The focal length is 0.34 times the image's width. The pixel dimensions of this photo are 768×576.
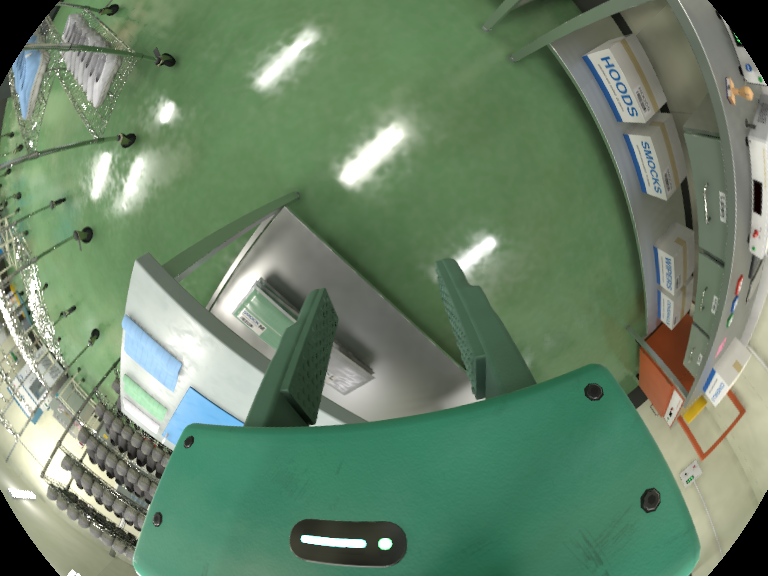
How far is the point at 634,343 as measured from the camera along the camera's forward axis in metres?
1.521

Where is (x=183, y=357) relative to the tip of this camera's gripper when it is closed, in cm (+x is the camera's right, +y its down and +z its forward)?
(-35.1, 12.4, 20.6)

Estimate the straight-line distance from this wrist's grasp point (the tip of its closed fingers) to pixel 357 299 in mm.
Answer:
914

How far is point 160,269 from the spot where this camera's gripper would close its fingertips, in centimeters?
37.8

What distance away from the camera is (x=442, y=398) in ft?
4.499

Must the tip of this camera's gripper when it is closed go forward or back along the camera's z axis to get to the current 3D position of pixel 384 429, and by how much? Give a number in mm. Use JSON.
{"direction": "back", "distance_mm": 102}

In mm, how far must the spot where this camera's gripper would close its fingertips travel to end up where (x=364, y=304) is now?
923

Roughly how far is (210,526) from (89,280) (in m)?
2.810

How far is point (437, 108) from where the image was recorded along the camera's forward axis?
0.860 meters

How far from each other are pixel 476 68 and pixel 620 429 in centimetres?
122.8

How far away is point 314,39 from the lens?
0.697 m

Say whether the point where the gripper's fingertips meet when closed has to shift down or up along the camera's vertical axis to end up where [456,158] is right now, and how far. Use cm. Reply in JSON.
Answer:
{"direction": "up", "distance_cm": 53.3}

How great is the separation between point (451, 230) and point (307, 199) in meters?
0.644

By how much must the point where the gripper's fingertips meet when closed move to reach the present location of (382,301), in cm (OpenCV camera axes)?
(-0.6, 5.6, 91.0)

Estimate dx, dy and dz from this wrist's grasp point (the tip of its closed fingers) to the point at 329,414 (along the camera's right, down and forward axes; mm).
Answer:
(-94, 220, 262)

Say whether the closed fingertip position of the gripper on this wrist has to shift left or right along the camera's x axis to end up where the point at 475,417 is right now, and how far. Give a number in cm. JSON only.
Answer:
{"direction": "right", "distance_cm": 1.6}

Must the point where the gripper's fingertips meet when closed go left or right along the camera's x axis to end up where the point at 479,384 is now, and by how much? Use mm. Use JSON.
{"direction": "right", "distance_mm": 30}

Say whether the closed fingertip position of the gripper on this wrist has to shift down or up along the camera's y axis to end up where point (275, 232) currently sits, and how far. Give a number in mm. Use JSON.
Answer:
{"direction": "up", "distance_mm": 207}

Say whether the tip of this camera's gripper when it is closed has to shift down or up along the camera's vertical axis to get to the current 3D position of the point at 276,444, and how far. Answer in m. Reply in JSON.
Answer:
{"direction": "down", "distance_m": 0.035}

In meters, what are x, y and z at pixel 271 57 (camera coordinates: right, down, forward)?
(-0.474, -0.971, 0.722)
